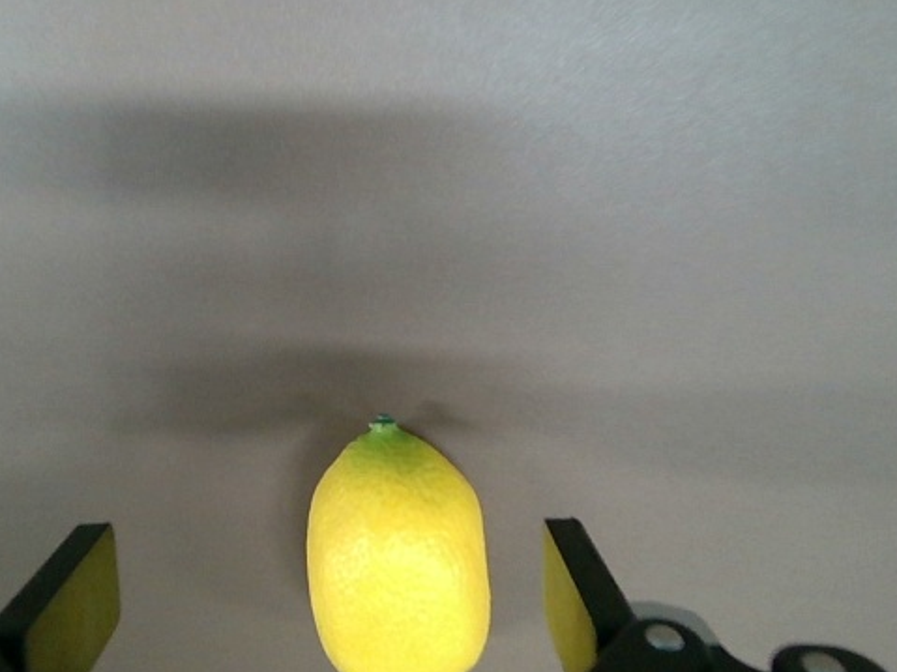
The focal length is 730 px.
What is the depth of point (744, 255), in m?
0.238
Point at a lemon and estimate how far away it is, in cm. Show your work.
Position in the image: (397, 547)
Endpoints: (308, 565), (483, 546)
Span in the image = sqrt((483 - 308)^2 + (565 - 546)^2) = 176 px
Physical span ≈ 5.5 cm
Depth = focal length * physical span / span in the image = 730 * 5.5 / 176 = 22.8 cm
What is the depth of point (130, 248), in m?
0.256
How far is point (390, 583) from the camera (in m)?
0.214
